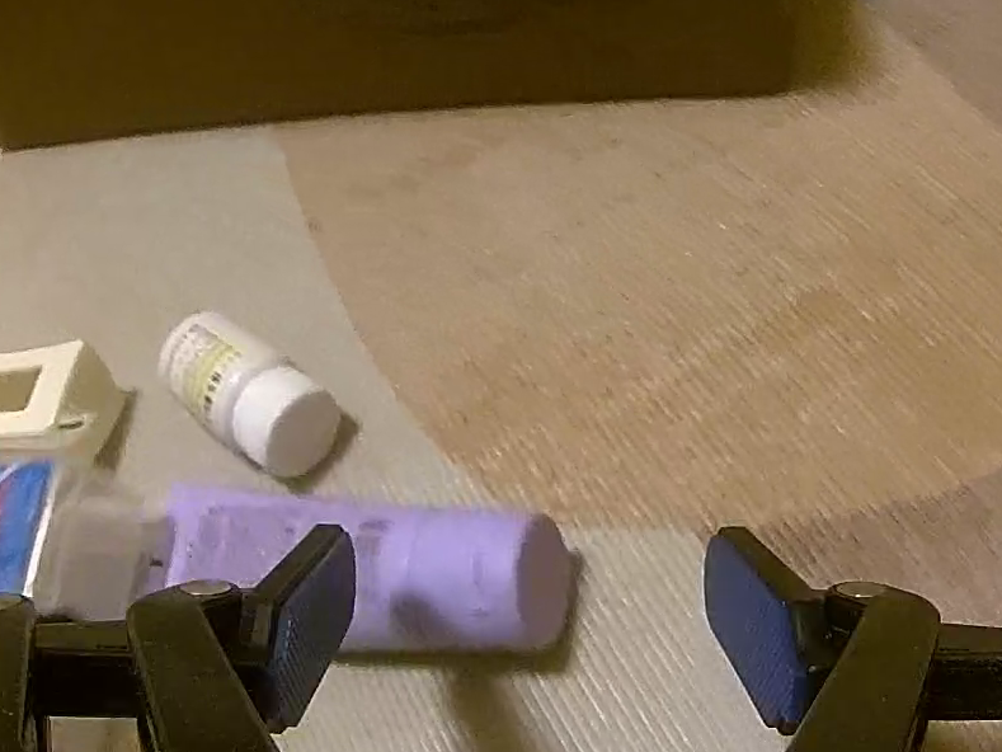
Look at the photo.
1. if the fingers only open to 1.1 cm, is the small white bottle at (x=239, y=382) narrow enough for them? Yes or no?
no
2. To bring the small white bottle to the purple tube, should the robot move it toward the left or the right side of the image?
right
3. Image-space vertical direction needed to move the purple tube onto the small white bottle: up or down?
up
